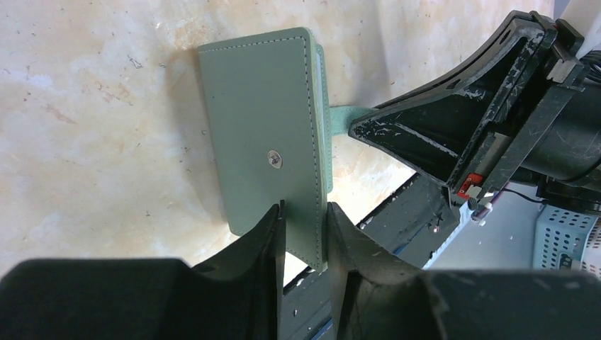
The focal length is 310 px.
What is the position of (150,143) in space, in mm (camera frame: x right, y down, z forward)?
(-78, -14, 154)

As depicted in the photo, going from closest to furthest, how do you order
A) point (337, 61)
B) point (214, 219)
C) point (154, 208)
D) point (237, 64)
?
point (237, 64)
point (154, 208)
point (214, 219)
point (337, 61)

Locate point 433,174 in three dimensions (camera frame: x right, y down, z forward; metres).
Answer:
(0.086, 0.003, 0.206)

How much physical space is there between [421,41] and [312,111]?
0.678ft

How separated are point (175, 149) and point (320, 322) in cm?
19.6

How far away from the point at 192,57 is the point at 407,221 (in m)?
0.258

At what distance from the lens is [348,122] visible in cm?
23.3

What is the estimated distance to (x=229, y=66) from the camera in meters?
0.143

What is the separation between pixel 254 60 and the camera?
0.132m

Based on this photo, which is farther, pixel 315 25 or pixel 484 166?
pixel 315 25

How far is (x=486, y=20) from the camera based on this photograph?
343 millimetres

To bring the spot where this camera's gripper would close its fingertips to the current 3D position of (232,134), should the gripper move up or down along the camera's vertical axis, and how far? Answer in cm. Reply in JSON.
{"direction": "up", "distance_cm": 3.8}

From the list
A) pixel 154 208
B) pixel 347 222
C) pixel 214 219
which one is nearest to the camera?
pixel 347 222

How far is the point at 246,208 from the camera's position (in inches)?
6.69

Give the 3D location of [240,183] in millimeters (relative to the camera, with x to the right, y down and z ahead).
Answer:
(-35, 7, 166)

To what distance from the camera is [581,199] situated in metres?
0.291

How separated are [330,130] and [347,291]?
158mm

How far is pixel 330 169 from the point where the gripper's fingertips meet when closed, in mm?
81

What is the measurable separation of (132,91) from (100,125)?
0.022 meters

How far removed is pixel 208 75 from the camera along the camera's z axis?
15.6 centimetres

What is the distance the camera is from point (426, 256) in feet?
1.177

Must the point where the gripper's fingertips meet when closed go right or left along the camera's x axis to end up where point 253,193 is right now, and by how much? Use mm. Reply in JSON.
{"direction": "left", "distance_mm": 28}

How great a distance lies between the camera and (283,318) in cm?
23.8

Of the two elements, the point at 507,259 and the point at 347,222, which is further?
the point at 507,259

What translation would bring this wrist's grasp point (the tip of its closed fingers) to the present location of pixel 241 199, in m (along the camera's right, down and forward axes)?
(-0.036, -0.003, 0.022)

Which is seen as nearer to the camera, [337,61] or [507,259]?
[337,61]

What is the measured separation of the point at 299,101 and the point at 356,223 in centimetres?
17.4
